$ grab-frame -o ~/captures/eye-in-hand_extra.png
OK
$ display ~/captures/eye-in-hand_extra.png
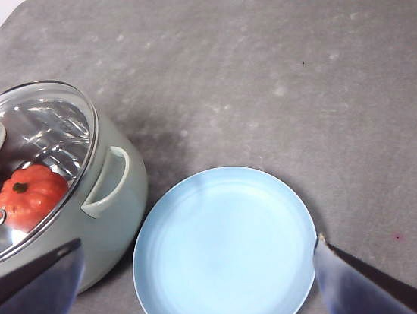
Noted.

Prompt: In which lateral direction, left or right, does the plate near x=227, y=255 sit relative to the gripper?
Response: Pretty sure it's right.

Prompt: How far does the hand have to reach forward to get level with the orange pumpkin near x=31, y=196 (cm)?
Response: 22.8 cm from the fingertips.

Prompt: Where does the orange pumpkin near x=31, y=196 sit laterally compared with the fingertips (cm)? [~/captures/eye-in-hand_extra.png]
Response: About 18.2 cm to the left.

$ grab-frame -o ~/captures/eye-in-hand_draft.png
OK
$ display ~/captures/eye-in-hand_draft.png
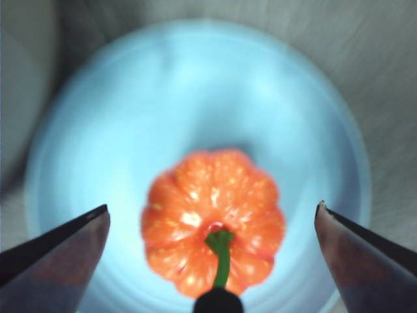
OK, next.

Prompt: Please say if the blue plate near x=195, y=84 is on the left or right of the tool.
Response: From what I can see, left.

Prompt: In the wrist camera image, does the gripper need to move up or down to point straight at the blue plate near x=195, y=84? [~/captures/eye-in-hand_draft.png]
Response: Should be up.

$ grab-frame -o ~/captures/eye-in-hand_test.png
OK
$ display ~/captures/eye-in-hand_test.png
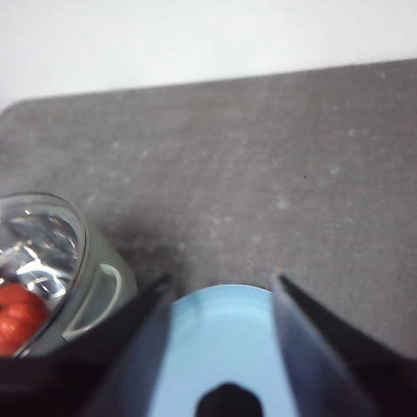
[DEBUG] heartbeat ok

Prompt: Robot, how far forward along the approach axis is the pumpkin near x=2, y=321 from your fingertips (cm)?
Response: 19.2 cm from the fingertips.

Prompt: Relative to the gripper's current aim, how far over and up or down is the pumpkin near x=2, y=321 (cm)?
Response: Correction is 20.8 cm to the left and 16.2 cm down.

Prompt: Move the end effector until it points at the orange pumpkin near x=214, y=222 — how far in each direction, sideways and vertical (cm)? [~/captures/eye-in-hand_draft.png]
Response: 0.1 cm to the right and 1.0 cm down.

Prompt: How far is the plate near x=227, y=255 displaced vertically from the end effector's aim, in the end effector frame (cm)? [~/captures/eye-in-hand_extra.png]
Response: Looks like 14.0 cm down.

